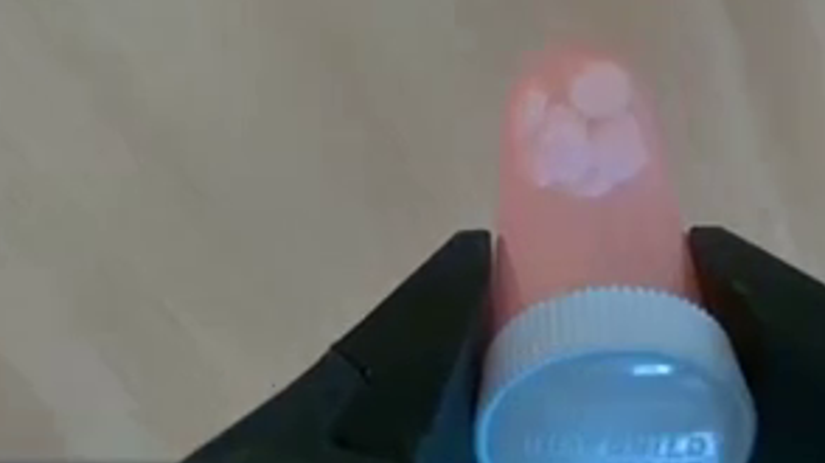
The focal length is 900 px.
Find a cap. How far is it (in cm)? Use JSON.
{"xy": [615, 425], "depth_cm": 8.3}
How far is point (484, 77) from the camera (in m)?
0.154
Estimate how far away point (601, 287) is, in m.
0.086
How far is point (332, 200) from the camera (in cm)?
15.9
